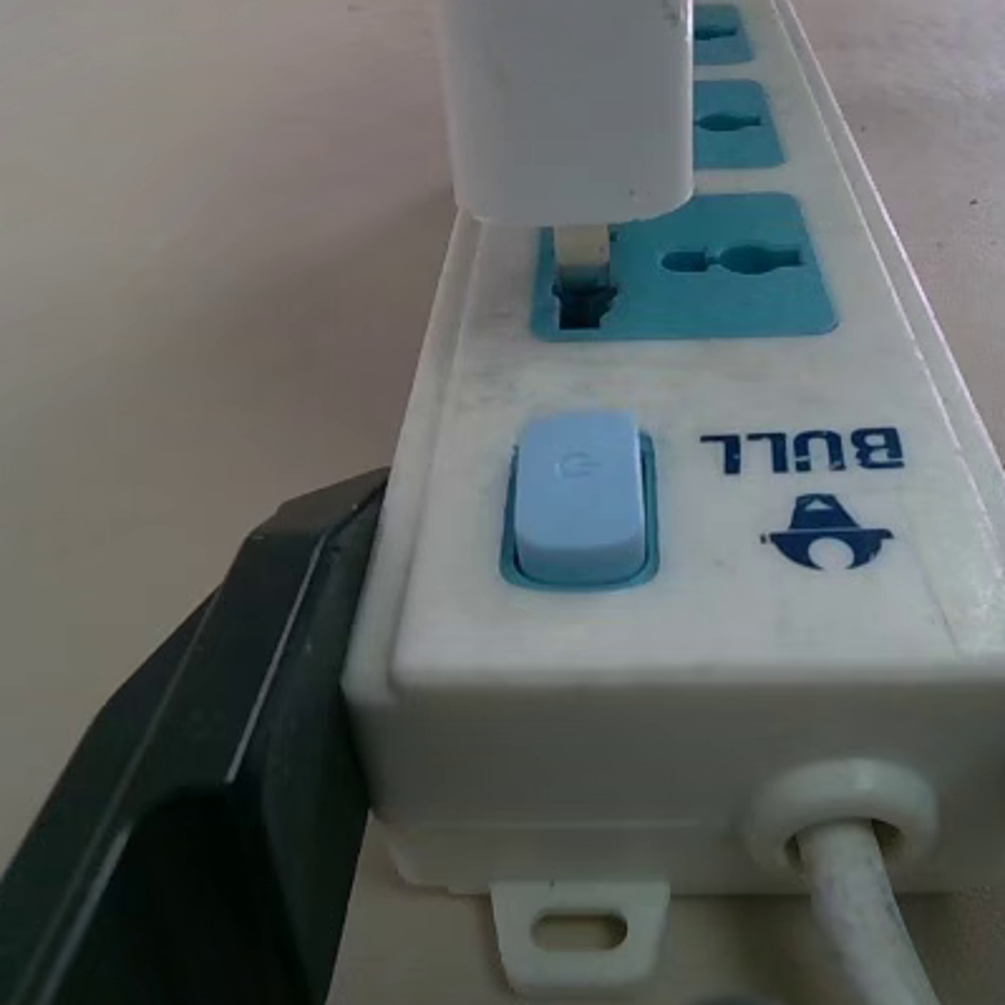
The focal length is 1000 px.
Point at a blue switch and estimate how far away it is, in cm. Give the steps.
Location: (583, 502)
Edge pixels: (510, 498), (648, 498)
Span in the image = 648 - 510 = 138 px
Physical span ≈ 1.2 cm
Depth = focal length · physical span / span in the image = 1000 · 1.2 / 138 = 8.7 cm
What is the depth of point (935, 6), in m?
0.293
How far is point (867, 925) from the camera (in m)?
0.075
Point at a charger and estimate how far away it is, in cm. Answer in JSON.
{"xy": [552, 23], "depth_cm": 8.4}
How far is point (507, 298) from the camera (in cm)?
11.8
